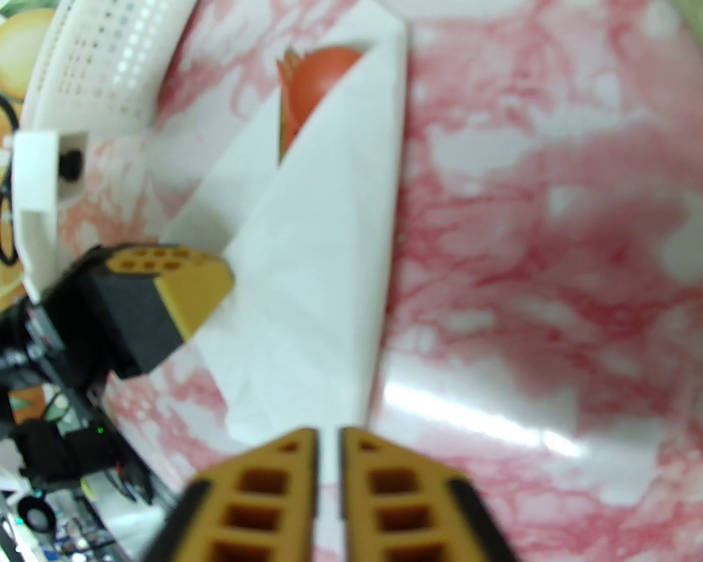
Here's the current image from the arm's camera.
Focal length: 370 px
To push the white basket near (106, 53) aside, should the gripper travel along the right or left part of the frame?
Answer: left
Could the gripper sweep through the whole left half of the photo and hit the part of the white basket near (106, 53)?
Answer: yes
